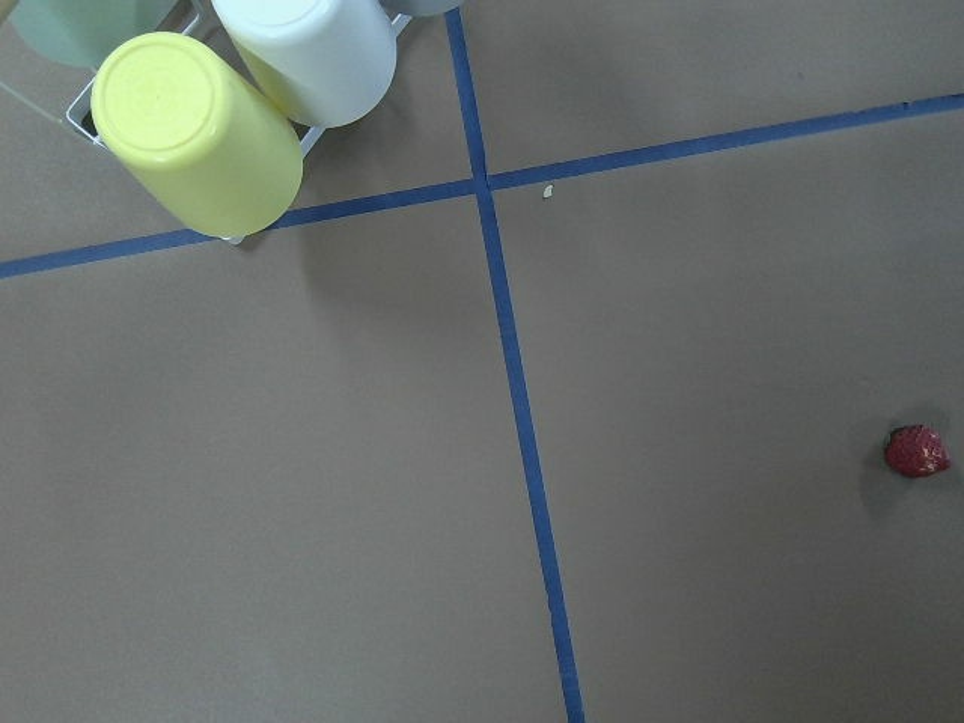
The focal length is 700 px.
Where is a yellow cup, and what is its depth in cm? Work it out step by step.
Pixel: (196, 134)
Edge pixels: (114, 51), (279, 216)
Size in the image = √((279 − 114)² + (216 − 51)²) = 233 px
Real size ≈ 9.7 cm
Depth = focal length × real size / size in the image = 700 × 9.7 / 233 = 29.1 cm
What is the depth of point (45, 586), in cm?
42.1
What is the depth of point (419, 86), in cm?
43.4
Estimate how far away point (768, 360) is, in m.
0.421
